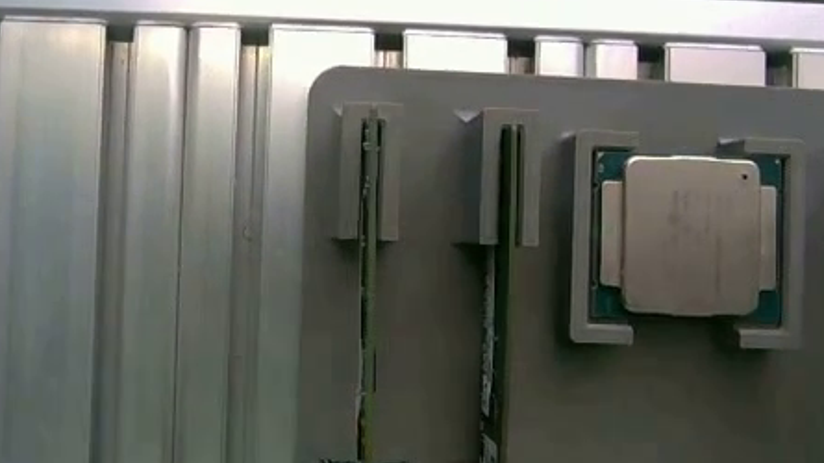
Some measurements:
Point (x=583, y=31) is 0.0 cm above the table.
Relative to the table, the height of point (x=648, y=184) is 2.2 cm.
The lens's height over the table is 21.6 cm.
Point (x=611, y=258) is 2.1 cm above the table.
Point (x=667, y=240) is 2.3 cm above the table.
